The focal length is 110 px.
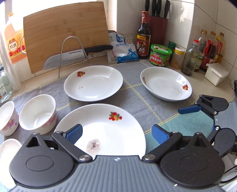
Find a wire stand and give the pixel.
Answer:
(70, 54)

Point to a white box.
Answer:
[216,73]

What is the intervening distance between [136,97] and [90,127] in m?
0.16

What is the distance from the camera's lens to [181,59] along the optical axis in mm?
434

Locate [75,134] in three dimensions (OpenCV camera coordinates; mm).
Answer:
(-48, 42, 116)

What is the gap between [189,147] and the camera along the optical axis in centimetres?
6.1

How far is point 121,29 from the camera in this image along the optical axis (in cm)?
48.3

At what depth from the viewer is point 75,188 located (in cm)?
3.5

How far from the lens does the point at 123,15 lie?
0.43 m

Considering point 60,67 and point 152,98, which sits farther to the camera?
point 60,67

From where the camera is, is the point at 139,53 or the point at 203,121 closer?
the point at 203,121

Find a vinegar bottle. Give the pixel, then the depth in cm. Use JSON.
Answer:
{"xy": [142, 36], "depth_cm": 43.7}

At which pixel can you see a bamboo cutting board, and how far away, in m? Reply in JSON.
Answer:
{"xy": [66, 30], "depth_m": 0.337}

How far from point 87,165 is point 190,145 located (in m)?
0.07

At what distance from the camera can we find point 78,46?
1.250 ft

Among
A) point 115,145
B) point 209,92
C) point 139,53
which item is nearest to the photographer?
point 115,145

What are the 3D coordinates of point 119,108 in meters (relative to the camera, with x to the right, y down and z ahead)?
(0.005, 0.021, 0.242)

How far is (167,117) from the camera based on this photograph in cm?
26.5

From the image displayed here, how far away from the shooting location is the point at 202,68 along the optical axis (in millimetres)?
489

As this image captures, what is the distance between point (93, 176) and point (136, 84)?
1.115 feet

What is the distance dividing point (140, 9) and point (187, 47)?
1.032 ft
